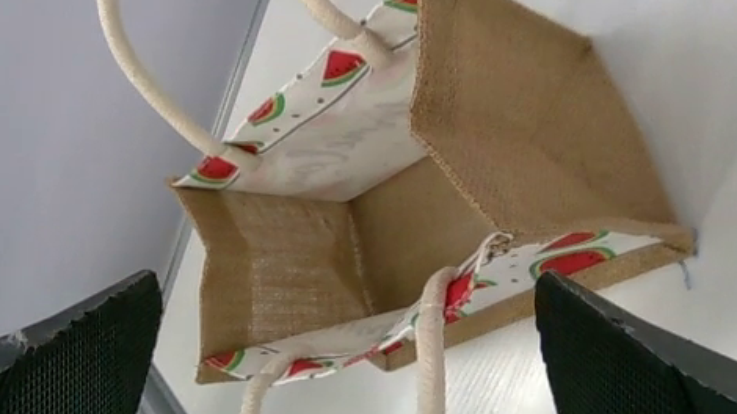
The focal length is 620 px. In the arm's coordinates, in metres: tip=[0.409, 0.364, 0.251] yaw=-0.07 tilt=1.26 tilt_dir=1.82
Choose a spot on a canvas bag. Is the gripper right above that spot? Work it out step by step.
Canvas bag: pixel (460, 132)
Where the gripper would land: (666, 320)
Offset right in the image: about -0.026 m
Offset up in the image: about 0.070 m
Image right, in the arm's axes = (cos(yaw), sin(yaw)) = (cos(-0.07), sin(-0.07)) = (0.998, -0.070)
Image up, in the arm's axes = (-sin(yaw), cos(yaw)) = (0.070, 0.998)
Move = offset right * image right + offset up * image up = -0.026 * (0.998, -0.070) + 0.070 * (0.070, 0.998) = (-0.021, 0.072) m
New position = tip + move = (0.409, 0.364) + (-0.021, 0.072) = (0.388, 0.436) m
Distance to move = sqrt((-0.021)^2 + 0.072^2) = 0.075 m
Lined up (within 0.02 m)? 0.075 >= 0.02, so no
